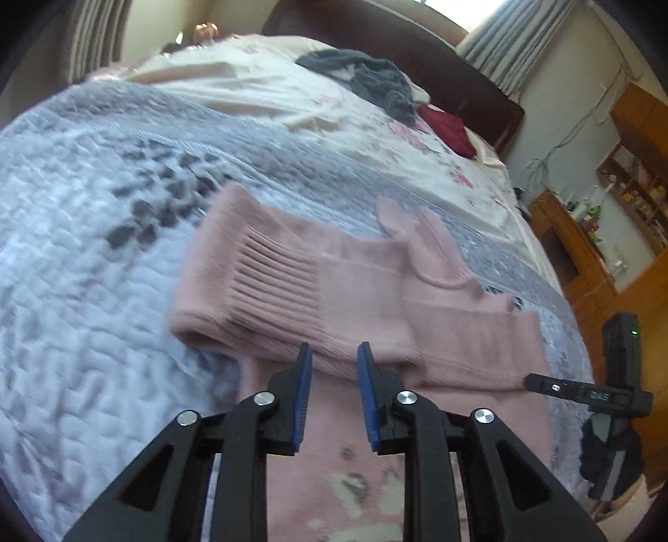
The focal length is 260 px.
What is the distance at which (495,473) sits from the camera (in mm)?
41

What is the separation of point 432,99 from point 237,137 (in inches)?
60.02

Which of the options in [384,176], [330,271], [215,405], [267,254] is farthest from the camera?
[384,176]

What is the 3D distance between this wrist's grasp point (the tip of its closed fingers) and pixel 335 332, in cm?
5.6

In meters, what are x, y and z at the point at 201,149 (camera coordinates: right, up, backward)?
(-0.159, 0.163, -0.249)

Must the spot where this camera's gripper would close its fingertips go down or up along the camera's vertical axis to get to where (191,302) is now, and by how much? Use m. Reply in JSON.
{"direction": "up", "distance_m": 0.024}

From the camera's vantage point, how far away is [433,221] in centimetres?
40.4

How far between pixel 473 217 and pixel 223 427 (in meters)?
0.654

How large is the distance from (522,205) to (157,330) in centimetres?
217.1

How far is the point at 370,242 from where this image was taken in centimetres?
31.4

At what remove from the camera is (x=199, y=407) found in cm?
13.0

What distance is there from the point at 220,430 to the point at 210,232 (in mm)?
137

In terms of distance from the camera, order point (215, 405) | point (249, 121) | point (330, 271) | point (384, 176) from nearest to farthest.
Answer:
point (215, 405), point (330, 271), point (249, 121), point (384, 176)

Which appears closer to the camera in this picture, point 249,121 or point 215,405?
point 215,405

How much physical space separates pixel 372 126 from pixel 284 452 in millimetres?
756

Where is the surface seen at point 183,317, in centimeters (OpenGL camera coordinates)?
(-8.2, -1.9, -12.2)

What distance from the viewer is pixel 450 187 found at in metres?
0.634

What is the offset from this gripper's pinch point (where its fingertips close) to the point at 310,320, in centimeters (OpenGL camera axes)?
(-1.6, 0.9, -5.0)

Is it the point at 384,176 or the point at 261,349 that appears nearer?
the point at 261,349

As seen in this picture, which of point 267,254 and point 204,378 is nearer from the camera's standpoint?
point 204,378

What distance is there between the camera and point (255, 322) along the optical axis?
0.487 feet

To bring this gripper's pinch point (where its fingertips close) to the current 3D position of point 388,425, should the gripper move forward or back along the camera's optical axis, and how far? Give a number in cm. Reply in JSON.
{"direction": "back", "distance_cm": 6.2}

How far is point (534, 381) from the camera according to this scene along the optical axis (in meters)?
0.191

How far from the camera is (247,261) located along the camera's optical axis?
0.174 m

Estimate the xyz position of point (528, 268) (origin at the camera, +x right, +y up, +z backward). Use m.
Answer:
(0.560, 0.045, -0.581)

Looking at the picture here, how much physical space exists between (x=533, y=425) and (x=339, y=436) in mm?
316

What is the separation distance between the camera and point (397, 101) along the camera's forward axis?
0.748 metres
